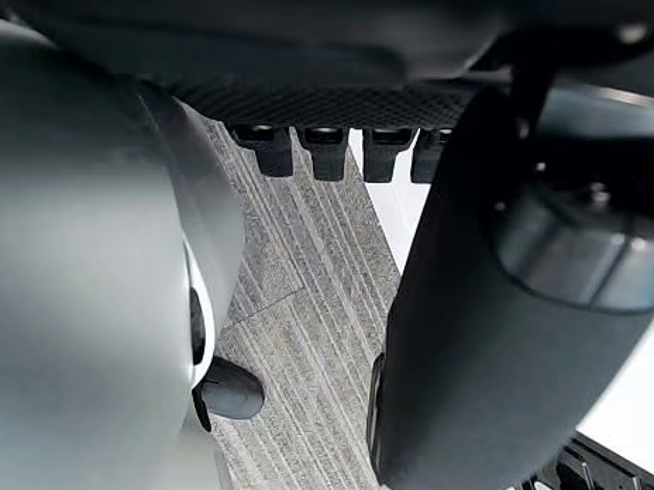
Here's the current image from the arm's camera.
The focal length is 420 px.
Estimate how far from the lens the point at (107, 461) is.
(A) 6.7 cm
(B) 14.6 cm
(C) 3.1 cm
(D) 31.9 cm
A
which one closer to camera, the point at (385, 152) or the point at (230, 83)?
(A) the point at (230, 83)
(B) the point at (385, 152)
A
what is distance of the point at (323, 99) to the camera
(A) 8.2 cm
(B) 12.5 cm
(C) 19.1 cm
(D) 5.3 cm
A
What's the depth of the point at (389, 214) in this frame?
(A) 26.9 cm
(B) 58.5 cm
(C) 12.3 cm
B
I'm trying to tell which is farther from the camera, the point at (415, 287) or the point at (245, 318).
(A) the point at (415, 287)
(B) the point at (245, 318)
B
What distance is there between the point at (323, 99) and the point at (389, 214)?
(A) 51.2 cm
(B) 26.1 cm
(C) 13.3 cm
A
